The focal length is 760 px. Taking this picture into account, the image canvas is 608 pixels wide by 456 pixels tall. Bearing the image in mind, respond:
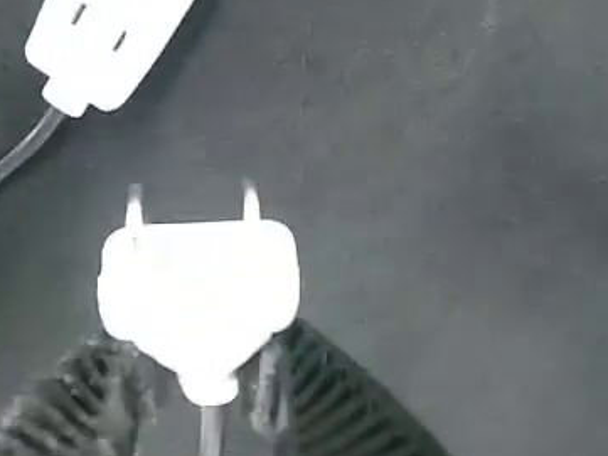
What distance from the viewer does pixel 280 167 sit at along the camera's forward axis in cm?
22.7

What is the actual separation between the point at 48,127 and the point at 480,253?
136 mm

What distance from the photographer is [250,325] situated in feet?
0.394

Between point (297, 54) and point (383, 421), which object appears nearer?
point (383, 421)

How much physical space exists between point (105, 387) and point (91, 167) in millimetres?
128

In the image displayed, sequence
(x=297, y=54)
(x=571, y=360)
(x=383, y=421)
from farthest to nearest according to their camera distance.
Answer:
(x=571, y=360) > (x=297, y=54) > (x=383, y=421)

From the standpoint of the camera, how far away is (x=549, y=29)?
0.220m

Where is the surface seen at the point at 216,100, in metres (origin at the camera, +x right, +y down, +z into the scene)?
(-0.025, -0.037, 0.219)

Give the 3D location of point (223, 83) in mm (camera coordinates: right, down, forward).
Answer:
(-23, -42, 218)

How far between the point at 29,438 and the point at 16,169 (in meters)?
0.142

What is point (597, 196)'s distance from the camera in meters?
0.237

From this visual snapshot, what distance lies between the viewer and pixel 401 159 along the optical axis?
9.02 inches

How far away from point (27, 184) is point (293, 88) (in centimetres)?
8.4

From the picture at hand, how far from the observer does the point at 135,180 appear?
22.5cm

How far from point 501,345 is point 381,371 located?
39mm

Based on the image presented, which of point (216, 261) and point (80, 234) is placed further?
point (80, 234)

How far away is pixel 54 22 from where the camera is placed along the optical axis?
19.4 centimetres

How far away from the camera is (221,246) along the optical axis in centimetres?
12.1

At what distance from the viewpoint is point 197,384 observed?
0.408 ft

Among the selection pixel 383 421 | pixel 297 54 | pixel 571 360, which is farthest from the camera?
pixel 571 360

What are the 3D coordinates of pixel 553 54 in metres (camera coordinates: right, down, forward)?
(0.070, -0.049, 0.223)

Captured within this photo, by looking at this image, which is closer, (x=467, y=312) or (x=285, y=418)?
(x=285, y=418)

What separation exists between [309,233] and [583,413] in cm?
11.1
